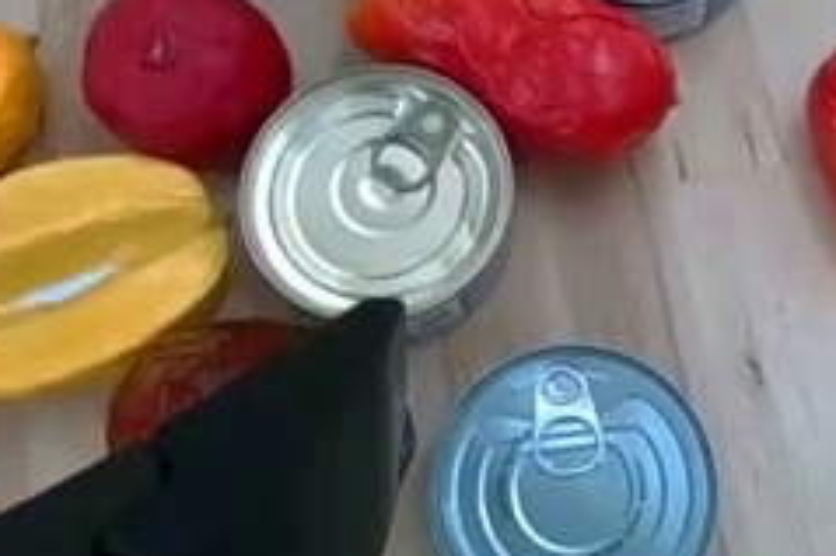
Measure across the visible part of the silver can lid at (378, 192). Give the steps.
Actual size: about 8.5 cm
Edge pixels: (243, 192), (512, 192)
Apparent size = 512 - 243 = 269 px
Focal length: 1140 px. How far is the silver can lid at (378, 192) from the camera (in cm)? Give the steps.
Distance = focal length * actual size / apparent size = 1140 * 8.5 / 269 = 36.0 cm
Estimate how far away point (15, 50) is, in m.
0.388
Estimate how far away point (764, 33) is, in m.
0.428
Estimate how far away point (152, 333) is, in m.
0.343
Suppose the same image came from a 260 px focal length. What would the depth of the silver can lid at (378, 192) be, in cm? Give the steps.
Distance = focal length * actual size / apparent size = 260 * 8.5 / 269 = 8.2 cm
